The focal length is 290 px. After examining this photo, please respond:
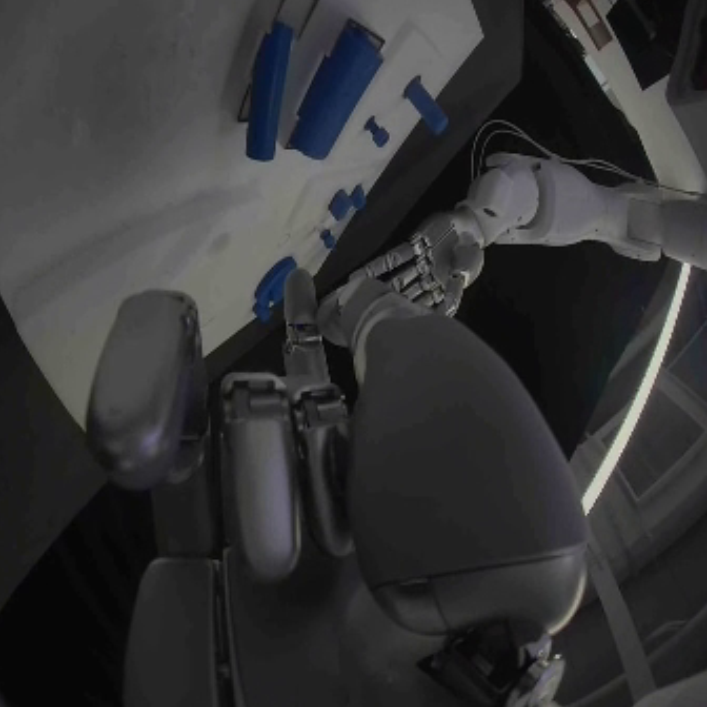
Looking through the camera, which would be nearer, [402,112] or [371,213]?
[402,112]

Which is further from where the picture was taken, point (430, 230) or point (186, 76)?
point (430, 230)

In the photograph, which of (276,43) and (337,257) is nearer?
(276,43)

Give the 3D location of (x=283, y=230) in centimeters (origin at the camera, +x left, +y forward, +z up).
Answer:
(7.2, 27.3, 10.0)

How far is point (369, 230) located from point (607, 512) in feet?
8.530

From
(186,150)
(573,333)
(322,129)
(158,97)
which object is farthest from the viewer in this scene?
(573,333)

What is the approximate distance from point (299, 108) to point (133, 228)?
0.339 feet

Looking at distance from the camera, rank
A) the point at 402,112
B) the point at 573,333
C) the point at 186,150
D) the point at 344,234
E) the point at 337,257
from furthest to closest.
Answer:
1. the point at 573,333
2. the point at 337,257
3. the point at 344,234
4. the point at 402,112
5. the point at 186,150

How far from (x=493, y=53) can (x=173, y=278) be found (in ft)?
1.448

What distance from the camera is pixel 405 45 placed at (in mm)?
160

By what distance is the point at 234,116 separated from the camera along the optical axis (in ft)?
0.404

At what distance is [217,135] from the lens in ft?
0.408

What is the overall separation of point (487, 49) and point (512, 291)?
2.398 ft

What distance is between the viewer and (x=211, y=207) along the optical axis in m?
0.153

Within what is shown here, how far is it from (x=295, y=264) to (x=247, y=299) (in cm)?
6.9

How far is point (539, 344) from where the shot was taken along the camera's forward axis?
0.888 metres

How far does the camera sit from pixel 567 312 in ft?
2.770

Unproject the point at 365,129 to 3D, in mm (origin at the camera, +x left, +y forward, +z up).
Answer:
(-9, 222, 160)

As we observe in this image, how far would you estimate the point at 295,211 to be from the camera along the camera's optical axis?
10.35 inches

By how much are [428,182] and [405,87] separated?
0.502 meters

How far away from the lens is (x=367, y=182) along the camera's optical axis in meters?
0.342

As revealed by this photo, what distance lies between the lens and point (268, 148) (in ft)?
0.393

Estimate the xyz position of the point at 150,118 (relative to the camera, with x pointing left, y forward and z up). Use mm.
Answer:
(88, 87, 79)
